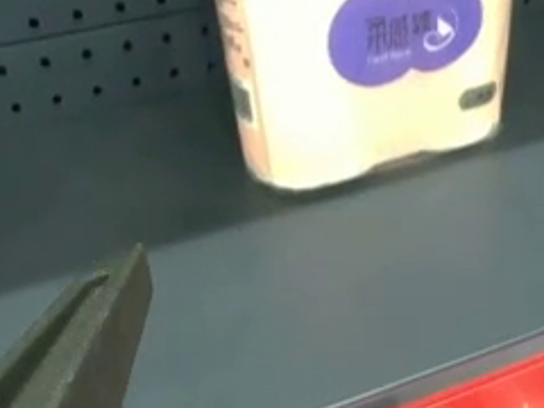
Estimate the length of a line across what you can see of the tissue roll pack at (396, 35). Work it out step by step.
Real size ≈ 15.1 cm
Endpoints: (223, 35), (506, 35)
Size in pixels = 506 - 223 = 283 px
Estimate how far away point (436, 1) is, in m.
0.370
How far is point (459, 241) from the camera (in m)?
0.377
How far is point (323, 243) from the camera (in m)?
0.379
